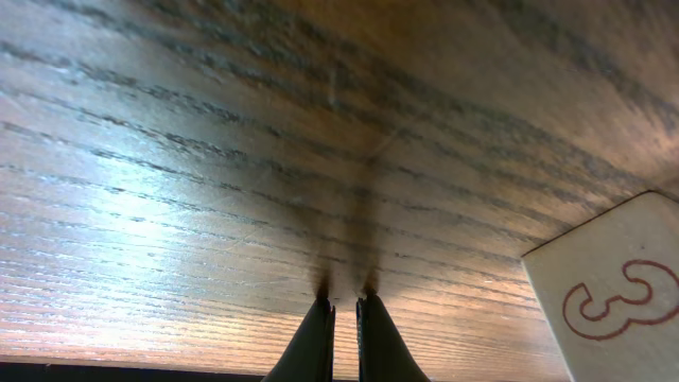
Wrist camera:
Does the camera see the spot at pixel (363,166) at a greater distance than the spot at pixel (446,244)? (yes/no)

no

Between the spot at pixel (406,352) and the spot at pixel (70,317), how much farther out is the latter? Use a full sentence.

Measured from the camera, the spot at pixel (70,317) sits behind the spot at pixel (406,352) by 2.8 centimeters.

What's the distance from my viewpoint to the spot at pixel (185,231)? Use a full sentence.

Seen from the camera, the spot at pixel (185,231) lies at a depth of 6.3 centimeters.

